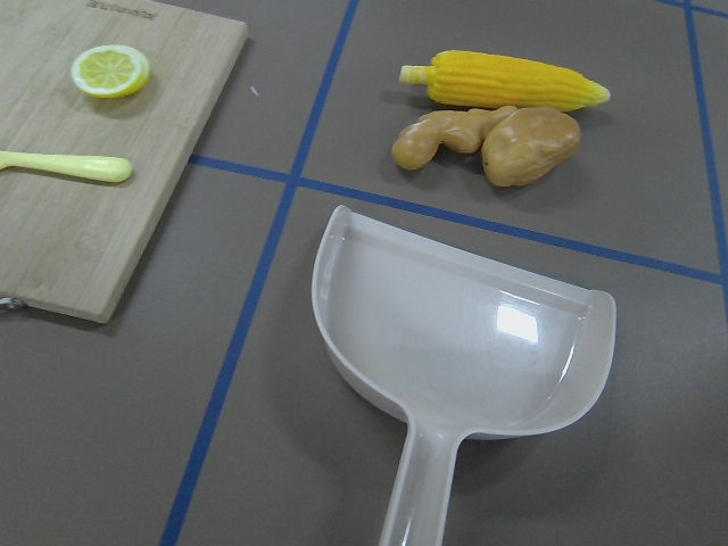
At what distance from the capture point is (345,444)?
36.9cm

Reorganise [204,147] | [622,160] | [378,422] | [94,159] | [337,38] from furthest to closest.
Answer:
[337,38], [622,160], [204,147], [94,159], [378,422]

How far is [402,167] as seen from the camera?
0.48 m

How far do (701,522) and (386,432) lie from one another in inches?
9.02

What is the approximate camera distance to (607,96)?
52.4 centimetres

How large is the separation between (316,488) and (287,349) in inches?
3.94

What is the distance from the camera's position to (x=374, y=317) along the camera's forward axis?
16.29 inches

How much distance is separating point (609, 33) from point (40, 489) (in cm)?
69.5

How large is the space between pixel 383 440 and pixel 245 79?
365 mm

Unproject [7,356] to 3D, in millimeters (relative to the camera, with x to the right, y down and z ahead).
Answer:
(-252, 57, 372)

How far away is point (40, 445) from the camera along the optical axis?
1.140 feet

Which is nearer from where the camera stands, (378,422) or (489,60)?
(378,422)

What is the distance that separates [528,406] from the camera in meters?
0.39

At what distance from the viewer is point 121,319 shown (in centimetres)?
39.3

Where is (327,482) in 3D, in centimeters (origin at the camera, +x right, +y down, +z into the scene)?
(-2.5, 13.9, 35.6)

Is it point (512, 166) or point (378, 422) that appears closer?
point (378, 422)

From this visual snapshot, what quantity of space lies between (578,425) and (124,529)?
319mm

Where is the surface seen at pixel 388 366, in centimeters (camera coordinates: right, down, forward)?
(1.8, 6.8, 39.7)

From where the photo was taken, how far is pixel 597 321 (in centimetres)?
41.2

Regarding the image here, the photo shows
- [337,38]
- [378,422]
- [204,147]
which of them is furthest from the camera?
[337,38]

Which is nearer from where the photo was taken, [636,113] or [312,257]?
[312,257]

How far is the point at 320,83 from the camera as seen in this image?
1.721 ft

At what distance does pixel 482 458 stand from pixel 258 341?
183 millimetres
